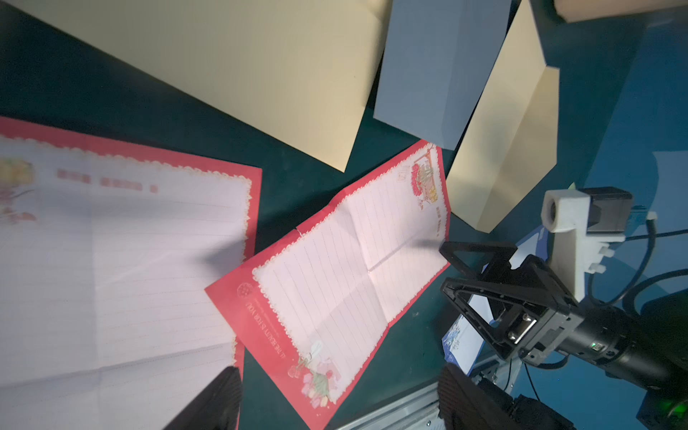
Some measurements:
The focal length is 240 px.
The distance between the lens and the spot at pixel (356, 192) is 8.3 inches.
The spot at pixel (580, 388) is more remote from the camera than the spot at pixel (144, 220) by 16.4 inches.
Checking the spot at pixel (420, 229) against the spot at pixel (79, 349), the farther from the camera turns out to be the spot at pixel (420, 229).
